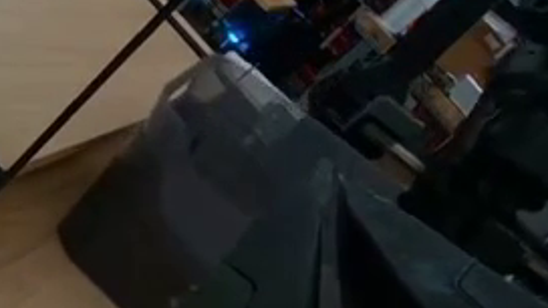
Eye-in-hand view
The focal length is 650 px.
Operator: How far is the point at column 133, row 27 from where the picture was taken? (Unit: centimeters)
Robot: 64.3
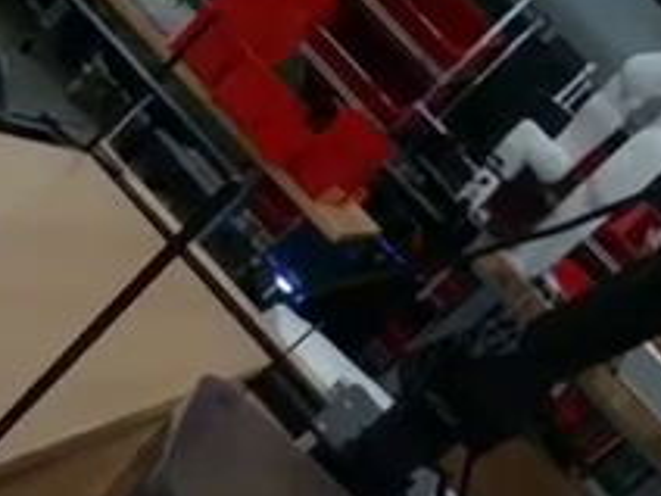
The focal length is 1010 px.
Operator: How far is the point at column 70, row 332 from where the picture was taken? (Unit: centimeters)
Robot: 50.0
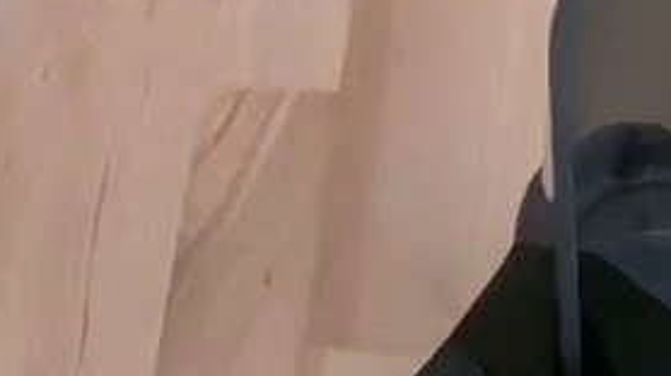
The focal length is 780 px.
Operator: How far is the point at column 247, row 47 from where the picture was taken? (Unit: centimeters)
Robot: 26.6
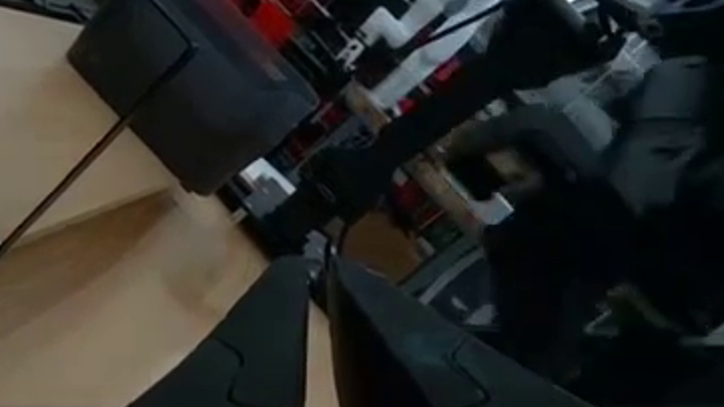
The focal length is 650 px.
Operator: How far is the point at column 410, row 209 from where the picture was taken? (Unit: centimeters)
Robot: 331.2
